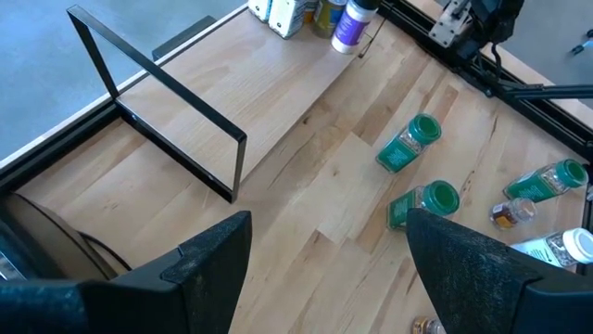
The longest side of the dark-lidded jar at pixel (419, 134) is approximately 110 mm.
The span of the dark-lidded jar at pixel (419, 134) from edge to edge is 43 mm.
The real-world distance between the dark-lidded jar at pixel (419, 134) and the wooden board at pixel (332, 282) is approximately 233 mm.
